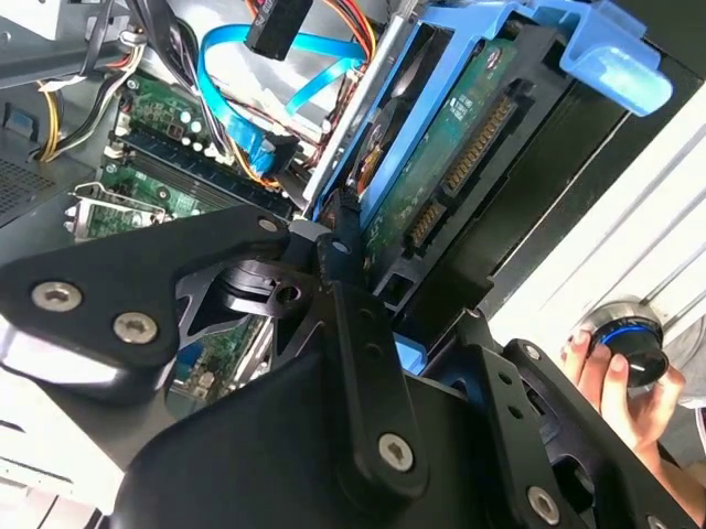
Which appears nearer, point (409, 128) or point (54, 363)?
point (54, 363)

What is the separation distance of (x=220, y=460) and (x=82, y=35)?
0.277 meters

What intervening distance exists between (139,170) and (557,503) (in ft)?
1.166

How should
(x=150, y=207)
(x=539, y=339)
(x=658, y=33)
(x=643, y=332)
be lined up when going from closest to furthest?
(x=658, y=33) → (x=150, y=207) → (x=643, y=332) → (x=539, y=339)

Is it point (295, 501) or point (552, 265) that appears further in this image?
point (552, 265)

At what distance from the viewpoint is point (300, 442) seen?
6.5 centimetres

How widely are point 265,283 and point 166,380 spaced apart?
0.040 metres

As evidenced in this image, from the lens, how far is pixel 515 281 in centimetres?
19.6

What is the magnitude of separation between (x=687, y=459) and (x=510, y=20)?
7.455 feet

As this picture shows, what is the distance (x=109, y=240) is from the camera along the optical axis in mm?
79

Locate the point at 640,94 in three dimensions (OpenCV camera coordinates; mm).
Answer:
(60, -35, 89)

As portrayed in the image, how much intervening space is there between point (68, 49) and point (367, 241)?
220 millimetres

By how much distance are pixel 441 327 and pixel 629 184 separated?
314mm

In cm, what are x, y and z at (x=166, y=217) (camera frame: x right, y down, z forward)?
(-15.6, -3.8, 36.8)

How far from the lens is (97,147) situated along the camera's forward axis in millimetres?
350

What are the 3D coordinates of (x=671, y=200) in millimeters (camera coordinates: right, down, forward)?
(264, -52, 356)

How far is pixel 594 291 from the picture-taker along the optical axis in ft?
1.328

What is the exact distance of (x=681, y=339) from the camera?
2.131 ft

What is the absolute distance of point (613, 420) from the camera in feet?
1.276

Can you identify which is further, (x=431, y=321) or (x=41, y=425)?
(x=431, y=321)

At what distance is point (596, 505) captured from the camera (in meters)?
0.085

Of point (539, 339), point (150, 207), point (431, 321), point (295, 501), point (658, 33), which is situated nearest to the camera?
point (295, 501)

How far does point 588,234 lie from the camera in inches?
14.82
